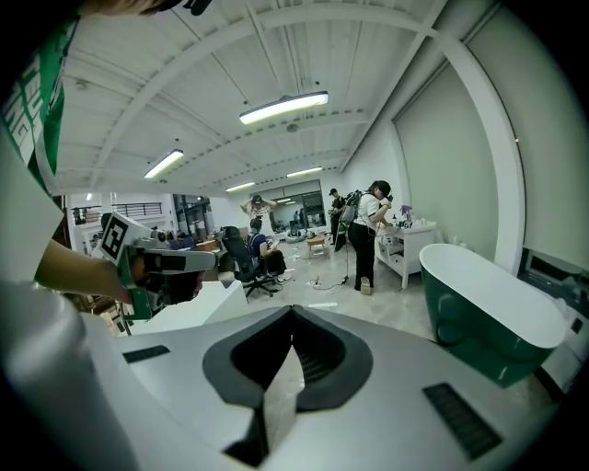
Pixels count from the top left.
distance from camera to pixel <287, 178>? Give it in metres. approximately 4.560 metres
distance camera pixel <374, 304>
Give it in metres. approximately 1.382 metres
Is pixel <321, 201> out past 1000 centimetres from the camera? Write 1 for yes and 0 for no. 0
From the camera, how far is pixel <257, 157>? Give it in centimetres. approximately 342.0 centimetres
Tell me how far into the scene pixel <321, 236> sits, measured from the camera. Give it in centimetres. approximately 341.7 centimetres
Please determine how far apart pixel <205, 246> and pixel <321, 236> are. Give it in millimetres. approximately 3714 millimetres
